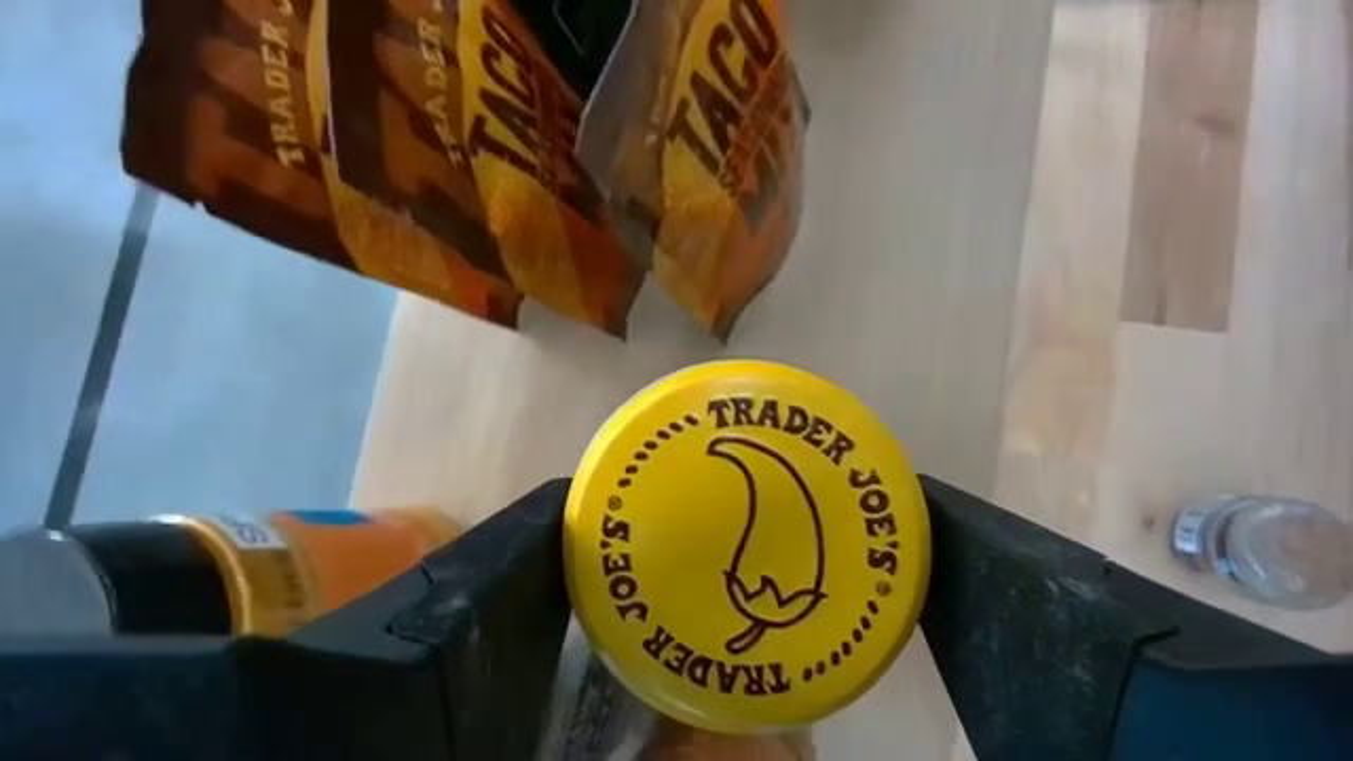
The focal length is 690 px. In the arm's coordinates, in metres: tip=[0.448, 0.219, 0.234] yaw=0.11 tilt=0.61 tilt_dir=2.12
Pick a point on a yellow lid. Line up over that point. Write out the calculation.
Yellow lid: pixel (743, 544)
Going straight down, the gripper lands at: (743, 505)
Gap right in the image ≈ 0.004 m
Gap up in the image ≈ -0.006 m
Image right, in the arm's axes = (cos(yaw), sin(yaw)) = (cos(0.11), sin(0.11)) = (0.994, 0.110)
Image up, in the arm's axes = (-sin(yaw), cos(yaw)) = (-0.110, 0.994)
Move = gap right × image right + gap up × image up = 0.004 × (0.994, 0.110) + (-0.006) × (-0.110, 0.994) = (0.005, -0.006) m
Goal = tip + move = (0.448, 0.219) + (0.005, -0.006) = (0.453, 0.213) m
Length of the move = √(0.005² + (-0.006)²) = 0.008 m
Lined up to begin with (within 0.02 m)? 0.008 < 0.02, so yes
